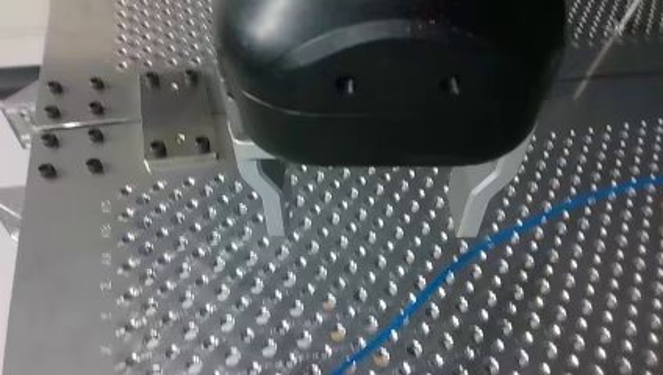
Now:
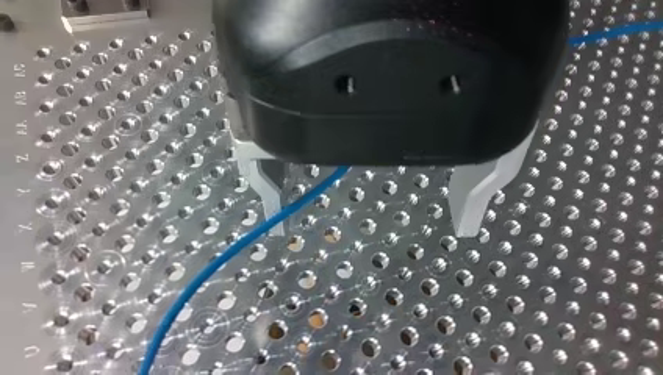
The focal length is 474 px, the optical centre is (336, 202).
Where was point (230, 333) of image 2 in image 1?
out of view
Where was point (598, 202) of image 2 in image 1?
[628, 327]
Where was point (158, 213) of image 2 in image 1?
[224, 338]
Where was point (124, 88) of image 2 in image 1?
[195, 221]
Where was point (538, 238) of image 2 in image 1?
[576, 363]
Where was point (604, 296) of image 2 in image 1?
out of view
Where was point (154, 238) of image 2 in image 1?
[220, 363]
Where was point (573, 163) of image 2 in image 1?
[601, 289]
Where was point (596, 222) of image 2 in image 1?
[629, 347]
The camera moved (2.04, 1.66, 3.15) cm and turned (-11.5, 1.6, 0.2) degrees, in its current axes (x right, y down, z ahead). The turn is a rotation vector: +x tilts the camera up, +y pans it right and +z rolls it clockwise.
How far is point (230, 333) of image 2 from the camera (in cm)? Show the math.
Match in image 1: out of view, so can't triangulate
Estimated depth ≈ 21.9 cm
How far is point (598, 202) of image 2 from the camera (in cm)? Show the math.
Match in image 1: (628, 327)
Lens distortion: small
Corrected for the turn = (628, 327) rotated by (11.5, -1.6, -0.2) degrees = (602, 227)
Disparity in y = 227 - 202 = 25 px
Pixels from centre = 227 - 202 = 25 px
Depth = (focal length × move down - pixels from centre × move ahead) / disparity = (474 × 1.66 - 25 × 3.15) / 25 = (786.84 - 78.75) / 25 = 708.09 / 25 = 28.3 cm
